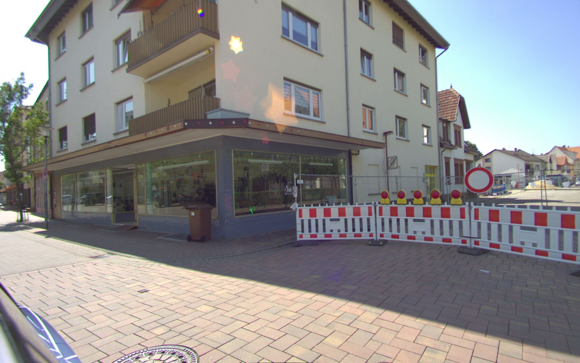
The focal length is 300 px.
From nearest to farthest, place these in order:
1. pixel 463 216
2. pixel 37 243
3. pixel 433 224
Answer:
pixel 463 216
pixel 37 243
pixel 433 224

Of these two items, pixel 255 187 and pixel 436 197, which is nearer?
pixel 255 187

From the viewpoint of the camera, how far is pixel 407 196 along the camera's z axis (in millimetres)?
18709

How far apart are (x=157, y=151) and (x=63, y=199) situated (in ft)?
37.0

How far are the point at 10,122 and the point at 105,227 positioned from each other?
11.7 metres

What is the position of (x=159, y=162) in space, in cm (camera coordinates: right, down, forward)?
(-562, -76, 1340)

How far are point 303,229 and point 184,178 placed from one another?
349 inches

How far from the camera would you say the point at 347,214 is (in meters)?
8.23

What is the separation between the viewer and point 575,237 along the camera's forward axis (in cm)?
820

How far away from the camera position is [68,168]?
17474 mm

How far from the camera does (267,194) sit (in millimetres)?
15281

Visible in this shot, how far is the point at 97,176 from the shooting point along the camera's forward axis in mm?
18447

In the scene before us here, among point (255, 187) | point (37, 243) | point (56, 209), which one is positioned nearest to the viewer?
point (37, 243)

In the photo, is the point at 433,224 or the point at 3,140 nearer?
the point at 433,224

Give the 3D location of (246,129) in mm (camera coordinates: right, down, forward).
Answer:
(-1103, -1396, 8541)

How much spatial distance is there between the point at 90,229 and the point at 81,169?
4.70m

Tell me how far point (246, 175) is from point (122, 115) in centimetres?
637

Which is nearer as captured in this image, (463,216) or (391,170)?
(463,216)

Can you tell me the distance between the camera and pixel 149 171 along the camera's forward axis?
481 inches

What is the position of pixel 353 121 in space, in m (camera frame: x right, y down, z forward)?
(3.30, -2.80, 14.64)

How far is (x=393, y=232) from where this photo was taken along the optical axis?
10.1 metres

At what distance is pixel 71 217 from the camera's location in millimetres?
17292

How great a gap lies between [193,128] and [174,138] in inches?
79.9
